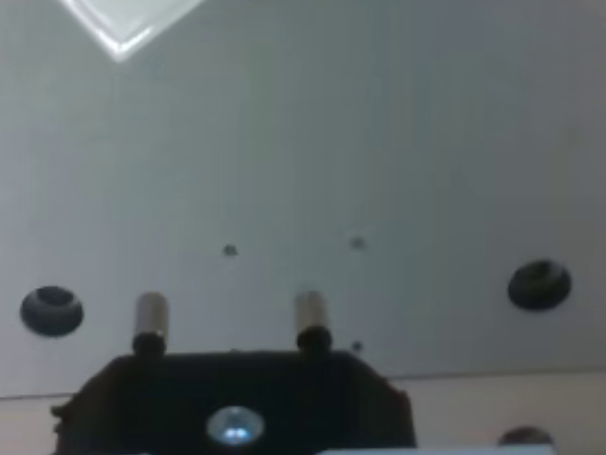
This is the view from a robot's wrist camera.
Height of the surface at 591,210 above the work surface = 0.0cm
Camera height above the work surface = 32.2cm
